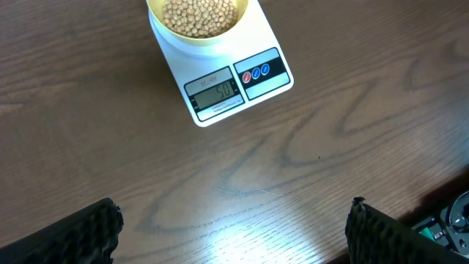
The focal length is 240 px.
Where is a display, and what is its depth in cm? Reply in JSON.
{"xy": [220, 92], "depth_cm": 32.2}
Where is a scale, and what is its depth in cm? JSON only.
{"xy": [231, 73], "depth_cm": 32.4}
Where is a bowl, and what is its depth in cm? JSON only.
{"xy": [155, 10], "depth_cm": 26.5}
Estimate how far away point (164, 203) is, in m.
0.317
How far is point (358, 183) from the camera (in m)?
0.348
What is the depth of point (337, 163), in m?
0.348
